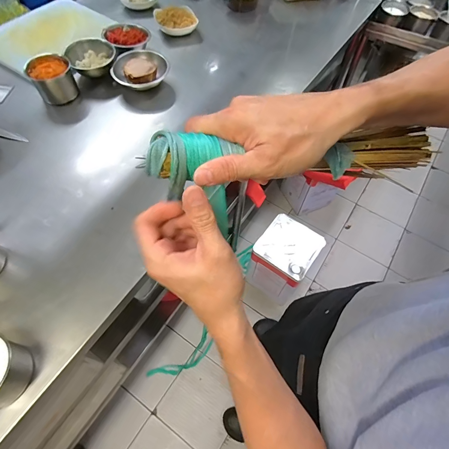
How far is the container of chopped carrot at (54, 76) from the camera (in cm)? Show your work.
Edge pixels: (38, 55), (70, 102)
Physical size ~ 17.0 cm
Size in pixels = sqrt((70 - 38)**2 + (102 - 55)**2) = 57 px
Focal length ~ 290 px
Distance from the camera = focal length * physical size / size in pixels = 290 * 17.0 / 57 = 86.5 cm
